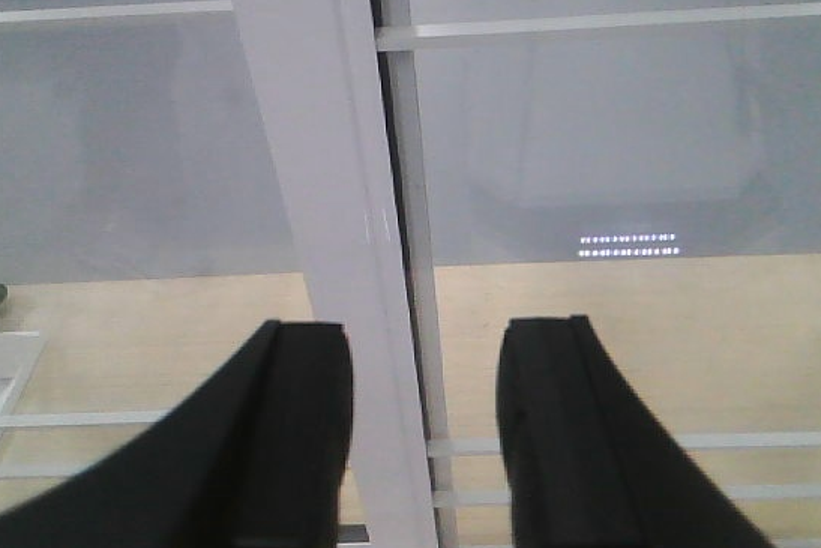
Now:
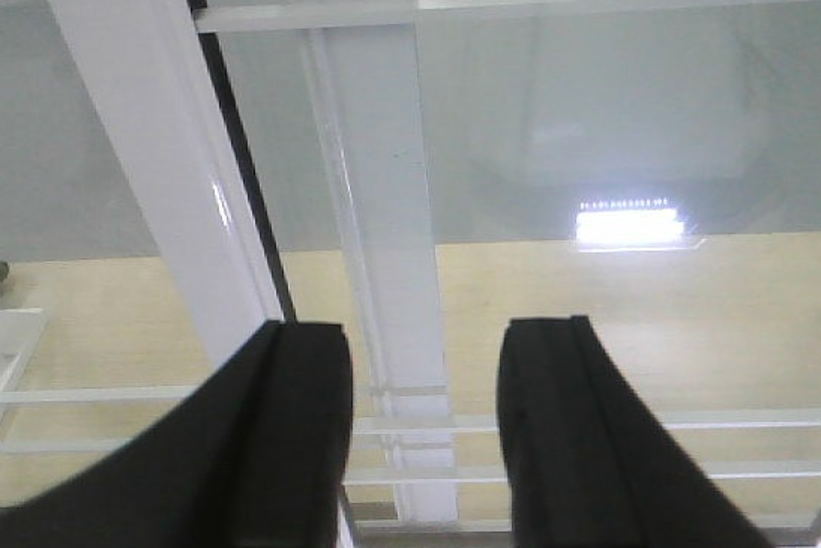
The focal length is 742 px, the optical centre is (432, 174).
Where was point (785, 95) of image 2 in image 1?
[782, 119]
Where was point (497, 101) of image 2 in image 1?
[496, 125]
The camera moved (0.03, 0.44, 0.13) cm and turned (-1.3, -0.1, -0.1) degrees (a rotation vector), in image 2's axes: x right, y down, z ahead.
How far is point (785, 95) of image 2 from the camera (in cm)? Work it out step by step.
Same point in image 1: (782, 119)
Lens distortion: small
Without the rotation = (782, 119) rotated by (1.3, 0.1, 0.1) degrees = (784, 103)
Shift in y = 103 - 95 = 8 px, too small to triangulate
Estimated depth ≈ 46.9 cm
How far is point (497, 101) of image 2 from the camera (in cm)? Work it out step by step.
Same point in image 1: (496, 125)
Lens distortion: small
Without the rotation = (496, 125) rotated by (1.3, 0.1, 0.1) degrees = (498, 108)
Shift in y = 108 - 101 = 7 px, too small to triangulate
Estimated depth ≈ 47.8 cm
